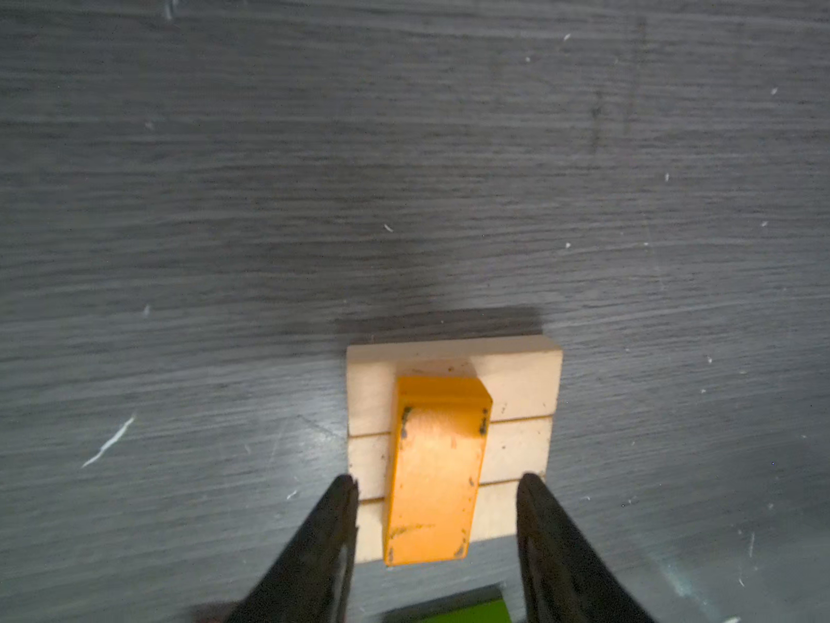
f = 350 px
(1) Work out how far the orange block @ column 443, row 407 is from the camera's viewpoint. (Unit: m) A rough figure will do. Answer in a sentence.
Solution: From the viewpoint of this photo, the orange block @ column 443, row 407 is 0.10 m away.
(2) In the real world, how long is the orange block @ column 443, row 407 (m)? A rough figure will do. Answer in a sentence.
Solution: Lengthwise, the orange block @ column 443, row 407 comes in at around 0.06 m.
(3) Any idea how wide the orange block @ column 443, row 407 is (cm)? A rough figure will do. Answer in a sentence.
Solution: The width across the orange block @ column 443, row 407 works out to 3 cm.
